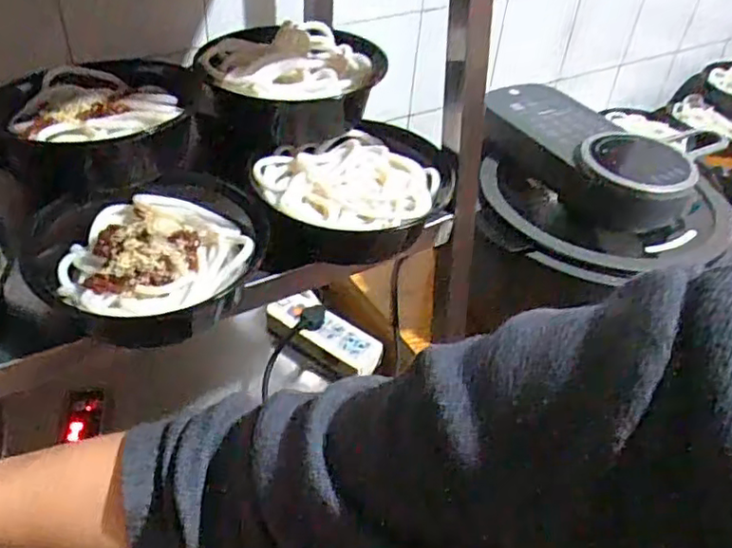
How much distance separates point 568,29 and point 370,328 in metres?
0.631

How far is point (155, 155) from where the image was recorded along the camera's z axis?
1.543 ft

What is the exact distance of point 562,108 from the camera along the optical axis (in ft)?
2.611

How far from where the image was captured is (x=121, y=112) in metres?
0.479

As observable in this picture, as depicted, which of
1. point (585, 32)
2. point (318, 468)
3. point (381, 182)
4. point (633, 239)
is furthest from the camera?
point (585, 32)

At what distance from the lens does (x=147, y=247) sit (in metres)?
0.433

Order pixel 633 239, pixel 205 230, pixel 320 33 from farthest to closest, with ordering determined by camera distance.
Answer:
pixel 633 239 → pixel 320 33 → pixel 205 230

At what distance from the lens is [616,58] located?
3.826 ft

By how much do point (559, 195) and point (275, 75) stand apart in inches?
15.44

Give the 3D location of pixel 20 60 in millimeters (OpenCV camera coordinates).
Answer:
(-338, -210, 587)

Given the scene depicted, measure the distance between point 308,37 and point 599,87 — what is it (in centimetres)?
79.3

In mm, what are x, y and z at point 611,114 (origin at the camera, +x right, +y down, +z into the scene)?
(470, -307, 1240)

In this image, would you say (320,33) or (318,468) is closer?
(318,468)

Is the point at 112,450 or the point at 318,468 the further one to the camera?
the point at 112,450

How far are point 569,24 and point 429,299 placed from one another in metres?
0.562

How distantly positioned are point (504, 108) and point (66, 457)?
63.6 cm

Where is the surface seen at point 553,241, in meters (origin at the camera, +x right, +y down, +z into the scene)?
(0.194, -0.034, 0.669)

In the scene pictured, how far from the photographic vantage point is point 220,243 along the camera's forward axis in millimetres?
465

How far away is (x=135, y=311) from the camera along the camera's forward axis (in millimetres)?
411

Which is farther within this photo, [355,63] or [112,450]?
[355,63]

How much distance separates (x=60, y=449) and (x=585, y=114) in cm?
68.2

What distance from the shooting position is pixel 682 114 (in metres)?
1.279

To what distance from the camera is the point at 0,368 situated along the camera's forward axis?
0.409 meters
